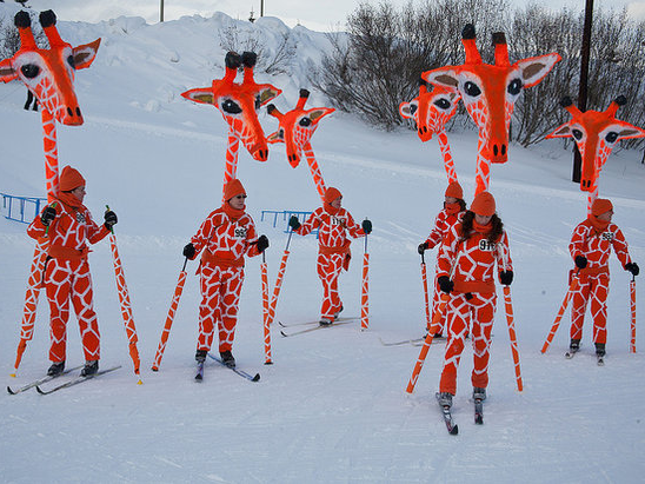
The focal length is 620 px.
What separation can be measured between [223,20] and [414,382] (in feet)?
112

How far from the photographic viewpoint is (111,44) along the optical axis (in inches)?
1288

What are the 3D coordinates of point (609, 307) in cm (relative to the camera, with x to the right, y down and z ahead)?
(491, 113, 1075)

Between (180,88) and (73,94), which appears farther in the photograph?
(180,88)

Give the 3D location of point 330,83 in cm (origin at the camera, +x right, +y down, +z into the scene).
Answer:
(38, -801, 3134)

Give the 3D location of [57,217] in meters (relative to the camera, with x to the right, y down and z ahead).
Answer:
(-2.58, -0.24, 5.98)

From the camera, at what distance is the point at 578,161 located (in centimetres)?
2286

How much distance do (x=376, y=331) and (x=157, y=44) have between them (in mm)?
29834

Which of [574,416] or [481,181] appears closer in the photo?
[574,416]

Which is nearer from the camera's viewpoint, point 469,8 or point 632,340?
point 632,340

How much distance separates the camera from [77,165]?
17.0 meters

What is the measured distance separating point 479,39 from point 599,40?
555 centimetres

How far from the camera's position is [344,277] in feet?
41.5

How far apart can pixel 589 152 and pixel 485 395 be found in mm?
4251

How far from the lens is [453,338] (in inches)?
219

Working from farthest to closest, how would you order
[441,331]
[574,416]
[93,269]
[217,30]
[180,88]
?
1. [217,30]
2. [180,88]
3. [93,269]
4. [441,331]
5. [574,416]

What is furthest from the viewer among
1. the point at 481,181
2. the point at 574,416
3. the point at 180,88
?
the point at 180,88

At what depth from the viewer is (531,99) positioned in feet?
95.8

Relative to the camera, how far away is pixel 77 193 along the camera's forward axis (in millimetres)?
6163

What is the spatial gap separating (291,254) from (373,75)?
1816 centimetres

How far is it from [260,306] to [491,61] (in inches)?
913

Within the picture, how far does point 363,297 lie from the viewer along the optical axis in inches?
349

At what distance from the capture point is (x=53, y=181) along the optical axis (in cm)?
646
